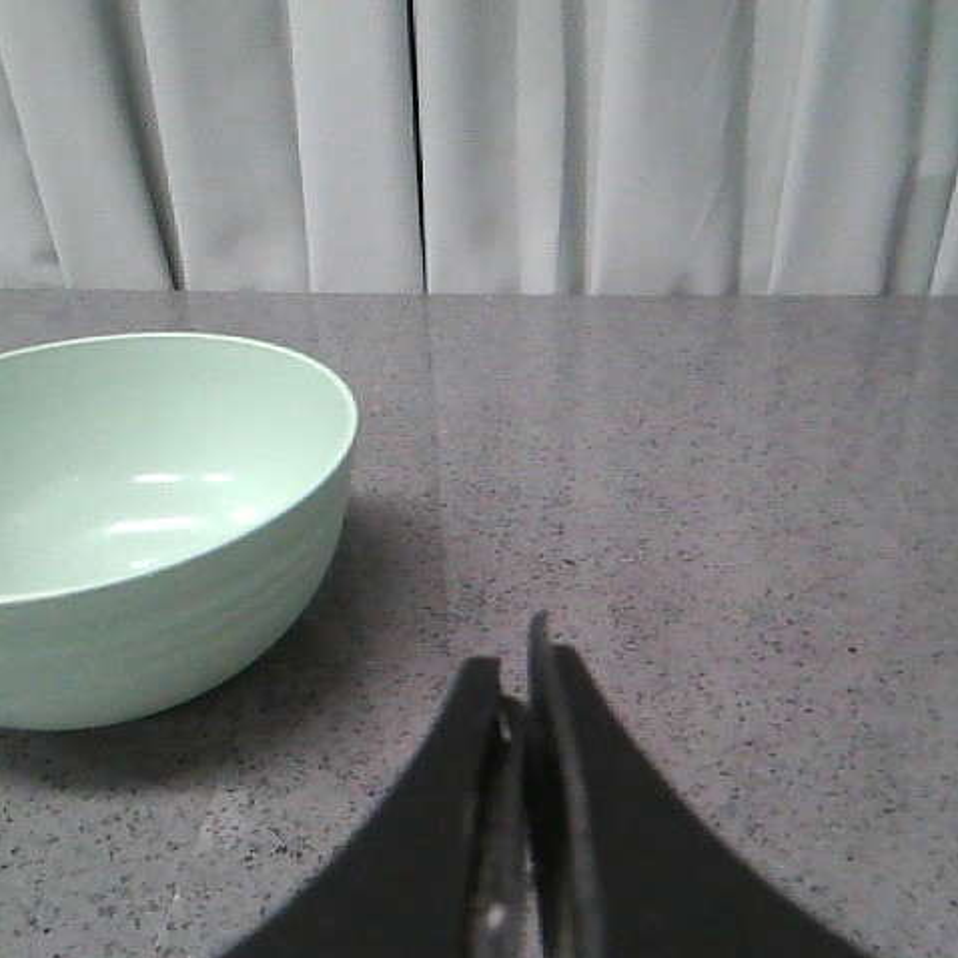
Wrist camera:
Query: Determine if the green bowl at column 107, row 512 is positioned left of the end effector. Yes or no?
Result: Yes
Query: What forward distance along the approach axis separates the fingertips from the green bowl? No need to be exact.
Result: 12 inches more.
